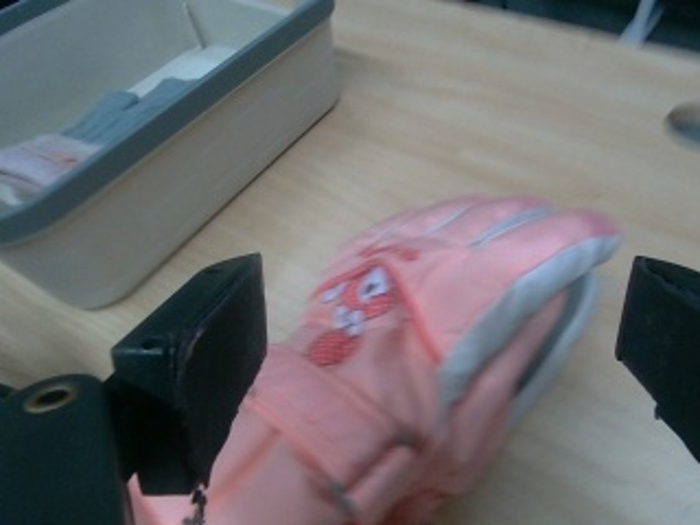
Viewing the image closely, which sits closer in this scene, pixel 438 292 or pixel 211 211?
pixel 438 292

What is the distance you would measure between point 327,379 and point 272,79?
0.219 meters

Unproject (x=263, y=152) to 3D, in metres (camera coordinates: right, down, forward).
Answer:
(-0.058, -0.075, 0.328)

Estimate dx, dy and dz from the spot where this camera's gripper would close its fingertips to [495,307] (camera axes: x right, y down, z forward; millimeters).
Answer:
(29, 7, 44)

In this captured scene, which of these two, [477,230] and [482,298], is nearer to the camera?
[482,298]

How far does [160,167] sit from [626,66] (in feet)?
1.154

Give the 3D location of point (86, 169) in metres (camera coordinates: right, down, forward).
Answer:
(-0.121, -0.043, 0.230)

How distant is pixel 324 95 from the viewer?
0.354m

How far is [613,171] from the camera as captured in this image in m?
0.298

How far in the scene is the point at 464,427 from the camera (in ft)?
0.505

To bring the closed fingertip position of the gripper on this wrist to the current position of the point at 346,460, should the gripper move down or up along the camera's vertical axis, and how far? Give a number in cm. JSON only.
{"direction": "down", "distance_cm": 4.6}

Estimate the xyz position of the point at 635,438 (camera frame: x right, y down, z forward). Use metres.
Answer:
(0.129, 0.080, 0.203)

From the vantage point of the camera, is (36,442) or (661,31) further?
(661,31)

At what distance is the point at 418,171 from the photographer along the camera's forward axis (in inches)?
12.73

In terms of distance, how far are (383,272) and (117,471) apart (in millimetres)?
131

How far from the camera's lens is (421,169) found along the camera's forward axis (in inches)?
12.75

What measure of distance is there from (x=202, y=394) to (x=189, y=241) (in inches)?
10.02

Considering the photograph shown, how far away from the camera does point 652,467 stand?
0.195 meters

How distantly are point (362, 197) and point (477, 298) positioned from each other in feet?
0.562

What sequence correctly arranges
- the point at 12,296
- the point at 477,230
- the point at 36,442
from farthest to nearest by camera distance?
the point at 12,296
the point at 477,230
the point at 36,442

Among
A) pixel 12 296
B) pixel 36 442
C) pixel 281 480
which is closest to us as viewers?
pixel 36 442

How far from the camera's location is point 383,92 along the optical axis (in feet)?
1.248

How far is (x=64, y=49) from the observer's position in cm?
37.3

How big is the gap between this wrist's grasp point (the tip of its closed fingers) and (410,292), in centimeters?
5.4

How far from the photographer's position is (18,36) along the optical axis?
34.9 cm

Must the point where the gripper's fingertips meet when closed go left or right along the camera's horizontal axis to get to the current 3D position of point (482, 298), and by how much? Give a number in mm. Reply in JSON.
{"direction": "right", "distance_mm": 25}

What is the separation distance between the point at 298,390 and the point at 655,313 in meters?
0.099
